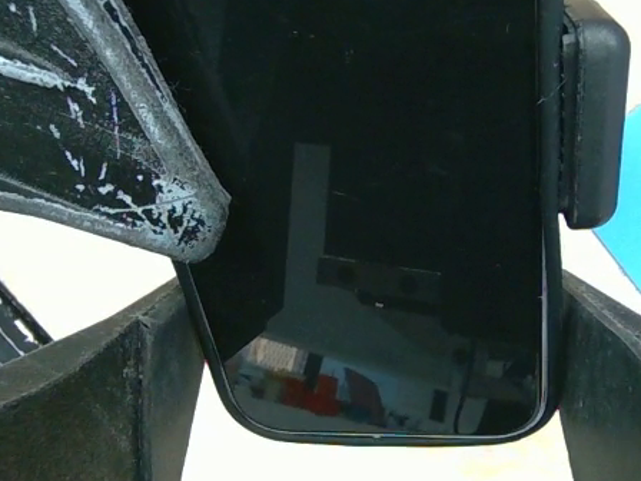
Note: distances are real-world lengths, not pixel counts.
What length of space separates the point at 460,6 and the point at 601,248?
267 millimetres

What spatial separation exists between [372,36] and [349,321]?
0.179ft

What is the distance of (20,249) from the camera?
34.5 centimetres

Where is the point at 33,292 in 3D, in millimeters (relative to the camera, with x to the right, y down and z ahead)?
(-149, 27, 342)

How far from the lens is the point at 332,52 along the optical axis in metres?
0.098

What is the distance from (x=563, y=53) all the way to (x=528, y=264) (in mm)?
38

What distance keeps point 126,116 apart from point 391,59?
4.1 centimetres

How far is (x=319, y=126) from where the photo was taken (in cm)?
10.5

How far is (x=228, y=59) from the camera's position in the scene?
10.1cm

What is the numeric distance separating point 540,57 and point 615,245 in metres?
0.260

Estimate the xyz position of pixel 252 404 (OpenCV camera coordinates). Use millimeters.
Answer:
(-14, 35, 135)

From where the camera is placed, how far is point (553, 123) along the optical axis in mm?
98

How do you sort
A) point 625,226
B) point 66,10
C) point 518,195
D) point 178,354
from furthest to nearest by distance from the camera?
point 625,226 → point 178,354 → point 518,195 → point 66,10

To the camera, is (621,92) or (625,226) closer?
(621,92)

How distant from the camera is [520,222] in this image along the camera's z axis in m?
0.107

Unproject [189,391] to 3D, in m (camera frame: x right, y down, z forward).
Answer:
(-0.027, 0.032, 0.136)

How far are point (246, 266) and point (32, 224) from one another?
265 mm

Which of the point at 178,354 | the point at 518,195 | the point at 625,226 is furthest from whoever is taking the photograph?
the point at 625,226

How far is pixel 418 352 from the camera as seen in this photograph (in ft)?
0.404

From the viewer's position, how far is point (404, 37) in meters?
0.095

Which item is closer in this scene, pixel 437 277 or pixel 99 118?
pixel 99 118

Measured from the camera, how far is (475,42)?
94 mm

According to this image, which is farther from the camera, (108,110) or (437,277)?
(437,277)
